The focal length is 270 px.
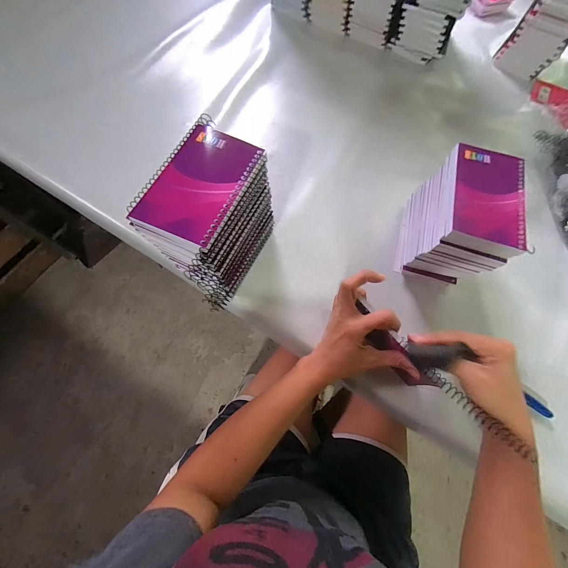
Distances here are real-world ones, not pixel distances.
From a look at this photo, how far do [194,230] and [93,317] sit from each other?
43.91 inches

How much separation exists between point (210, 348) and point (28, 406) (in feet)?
2.318

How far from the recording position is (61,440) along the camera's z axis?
979mm

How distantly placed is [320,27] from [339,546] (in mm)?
880

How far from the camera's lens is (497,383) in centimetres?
26.1

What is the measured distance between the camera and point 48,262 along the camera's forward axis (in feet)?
3.827

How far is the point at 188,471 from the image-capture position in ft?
0.936

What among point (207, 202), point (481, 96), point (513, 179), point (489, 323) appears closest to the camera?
point (207, 202)

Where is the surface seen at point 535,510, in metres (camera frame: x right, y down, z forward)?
(0.234, 0.211, 0.254)

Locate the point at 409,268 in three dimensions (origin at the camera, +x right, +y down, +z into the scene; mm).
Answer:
(181, -22, 394)

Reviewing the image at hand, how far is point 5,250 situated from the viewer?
1.024m

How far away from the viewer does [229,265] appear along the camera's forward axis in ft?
1.064

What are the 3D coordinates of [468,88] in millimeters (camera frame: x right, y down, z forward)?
(370, -392, 549)

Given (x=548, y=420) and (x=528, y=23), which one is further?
(x=528, y=23)

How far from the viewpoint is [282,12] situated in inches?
23.90

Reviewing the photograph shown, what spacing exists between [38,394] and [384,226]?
4.506ft

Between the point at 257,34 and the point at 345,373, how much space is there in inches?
28.14

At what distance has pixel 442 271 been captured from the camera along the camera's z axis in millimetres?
375

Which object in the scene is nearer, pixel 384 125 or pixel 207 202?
pixel 207 202

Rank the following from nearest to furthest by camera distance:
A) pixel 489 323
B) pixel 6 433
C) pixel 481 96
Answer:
pixel 489 323 → pixel 481 96 → pixel 6 433

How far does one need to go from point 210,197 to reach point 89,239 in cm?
117.7

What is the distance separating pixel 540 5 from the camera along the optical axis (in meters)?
0.483

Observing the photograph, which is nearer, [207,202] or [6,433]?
[207,202]
